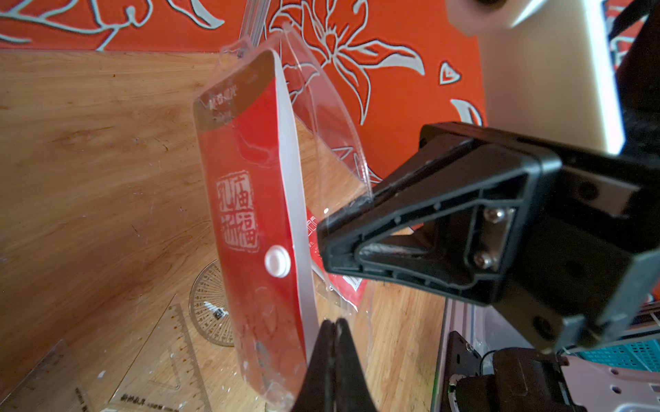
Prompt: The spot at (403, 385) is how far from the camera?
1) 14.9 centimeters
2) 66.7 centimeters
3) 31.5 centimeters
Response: 3

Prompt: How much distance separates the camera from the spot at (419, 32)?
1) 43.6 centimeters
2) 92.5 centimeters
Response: 1

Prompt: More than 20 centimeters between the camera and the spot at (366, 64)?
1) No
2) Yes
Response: 2

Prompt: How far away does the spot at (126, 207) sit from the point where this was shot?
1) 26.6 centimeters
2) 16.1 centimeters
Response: 1

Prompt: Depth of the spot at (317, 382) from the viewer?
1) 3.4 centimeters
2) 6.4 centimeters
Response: 2

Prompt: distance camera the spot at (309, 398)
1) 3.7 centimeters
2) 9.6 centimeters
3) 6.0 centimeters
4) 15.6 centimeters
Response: 3

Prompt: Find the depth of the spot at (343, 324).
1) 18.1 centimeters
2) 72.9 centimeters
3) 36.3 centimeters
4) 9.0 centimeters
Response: 4

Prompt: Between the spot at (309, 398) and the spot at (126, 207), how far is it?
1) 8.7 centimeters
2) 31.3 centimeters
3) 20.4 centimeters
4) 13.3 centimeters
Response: 2

